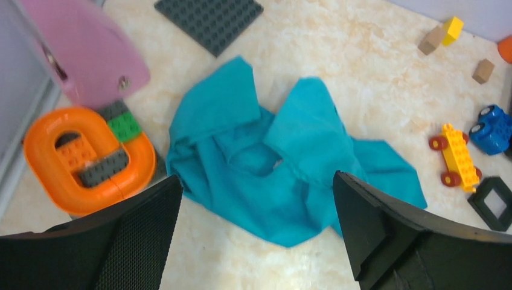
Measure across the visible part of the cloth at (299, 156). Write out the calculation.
Real size ≈ 21.6 cm
Opposite edges: (235, 224), (338, 116)
Apparent size = sqrt((338 - 235)^2 + (224 - 116)^2) = 149 px
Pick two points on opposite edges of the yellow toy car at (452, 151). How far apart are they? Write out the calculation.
Real size ≈ 11.8 cm
Opposite edges: (443, 126), (467, 192)
Apparent size = sqrt((467 - 443)^2 + (192 - 126)^2) = 70 px
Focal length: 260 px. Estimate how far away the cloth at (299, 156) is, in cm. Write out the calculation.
Depth = focal length * real size / apparent size = 260 * 21.6 / 149 = 37.7 cm
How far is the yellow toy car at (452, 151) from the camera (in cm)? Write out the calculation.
Depth = focal length * real size / apparent size = 260 * 11.8 / 70 = 43.8 cm
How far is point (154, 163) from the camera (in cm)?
33.6
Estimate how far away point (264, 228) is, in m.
0.347
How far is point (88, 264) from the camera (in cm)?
6.7
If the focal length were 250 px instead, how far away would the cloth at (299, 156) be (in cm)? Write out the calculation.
Depth = focal length * real size / apparent size = 250 * 21.6 / 149 = 36.2 cm
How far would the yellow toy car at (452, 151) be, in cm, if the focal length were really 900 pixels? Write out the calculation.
Depth = focal length * real size / apparent size = 900 * 11.8 / 70 = 151.7 cm
